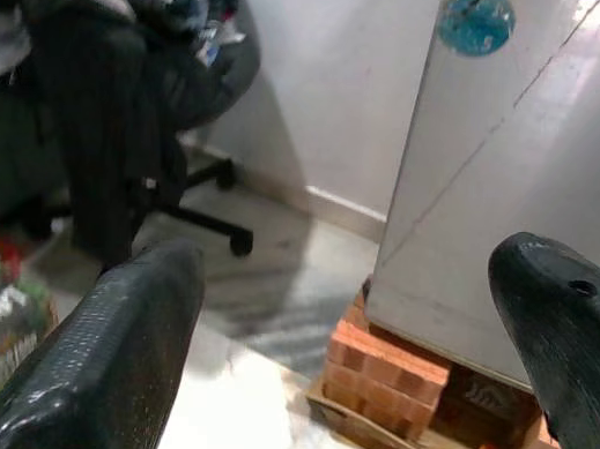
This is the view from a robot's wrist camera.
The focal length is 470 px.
Which is farther from the spot the photo was taken from, the spot at (30, 17) or the spot at (169, 38)?
The spot at (169, 38)
Tell me whether the spot at (452, 54) is closer to the camera than the spot at (97, 350). Yes or no?
No
Could you check if the spot at (521, 39) is closer to the camera than 0.9 metres? Yes or no?
Yes
Looking at this photo, would you say the spot at (401, 240) is nearer to the camera than the spot at (417, 127)? Yes or no?
No
I'd like to know the distance between the spot at (30, 17) and the spot at (401, 240). In m, please.
0.604 metres
